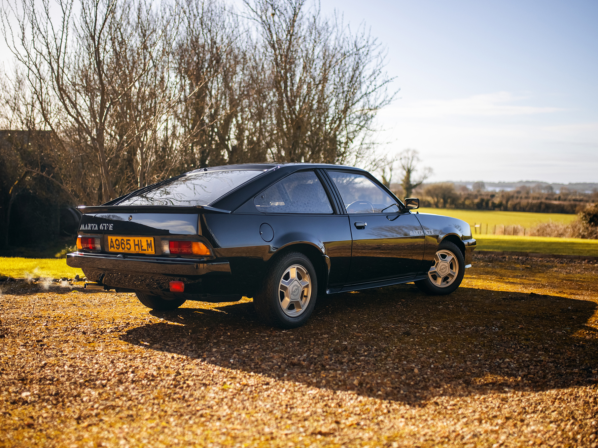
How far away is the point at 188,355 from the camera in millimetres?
3692

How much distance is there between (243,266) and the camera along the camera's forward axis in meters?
3.98

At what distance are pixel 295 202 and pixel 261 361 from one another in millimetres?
1636

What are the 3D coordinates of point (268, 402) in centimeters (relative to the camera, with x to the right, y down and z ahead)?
(-18, 105, 287)

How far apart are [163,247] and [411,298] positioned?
3.37 metres

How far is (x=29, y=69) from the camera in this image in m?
7.75

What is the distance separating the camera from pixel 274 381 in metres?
3.19

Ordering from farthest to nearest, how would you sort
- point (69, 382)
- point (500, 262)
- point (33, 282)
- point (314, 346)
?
point (500, 262)
point (33, 282)
point (314, 346)
point (69, 382)

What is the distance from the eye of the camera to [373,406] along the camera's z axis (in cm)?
284

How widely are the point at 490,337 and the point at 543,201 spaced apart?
179 feet

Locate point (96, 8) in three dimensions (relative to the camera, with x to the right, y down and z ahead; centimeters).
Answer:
(-326, -348, 787)

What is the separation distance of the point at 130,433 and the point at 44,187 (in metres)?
20.3

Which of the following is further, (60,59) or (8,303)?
(60,59)

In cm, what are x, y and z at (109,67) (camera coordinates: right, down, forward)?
(-322, -267, 829)

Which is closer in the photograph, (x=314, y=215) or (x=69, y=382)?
(x=69, y=382)

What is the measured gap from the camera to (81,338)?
4153 millimetres

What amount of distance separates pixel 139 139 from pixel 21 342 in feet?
18.5

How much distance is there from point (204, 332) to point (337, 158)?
38.8 ft

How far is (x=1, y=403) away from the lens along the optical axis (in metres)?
2.80

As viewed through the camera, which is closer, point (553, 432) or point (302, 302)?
point (553, 432)

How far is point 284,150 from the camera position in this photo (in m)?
15.3

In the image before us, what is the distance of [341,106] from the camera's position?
49.8 feet

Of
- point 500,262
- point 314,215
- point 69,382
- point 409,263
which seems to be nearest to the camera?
point 69,382
